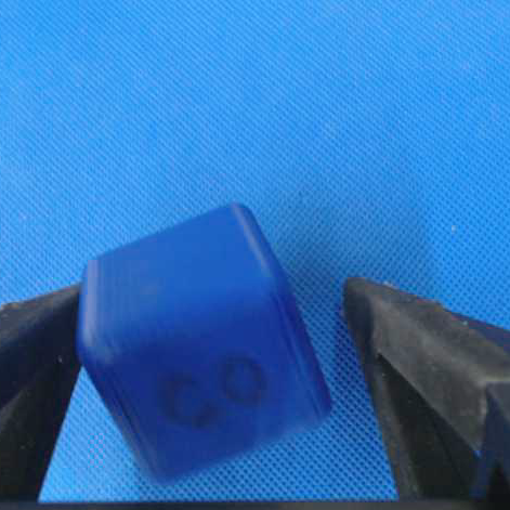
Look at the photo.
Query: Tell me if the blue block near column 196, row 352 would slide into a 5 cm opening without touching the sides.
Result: yes
